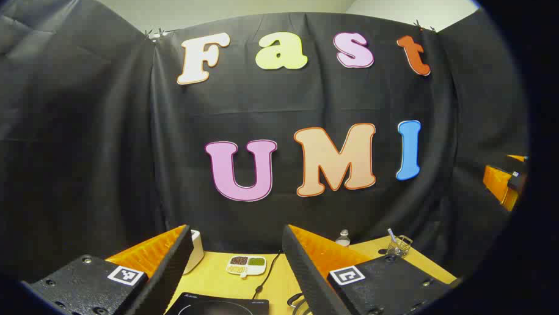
How far into the scene is the surface at (278, 167), counting from the camera? Answer in a sentence.
From the viewpoint of this photo, the surface at (278, 167) is 0.853 m away.

Say whether the surface at (221, 288) sits closer to the lens than the surface at (223, 108) does. Yes or no?
Yes.

the depth at the surface at (379, 73)? Answer in a sentence.
The distance between the camera and the surface at (379, 73) comes out to 0.829 m.

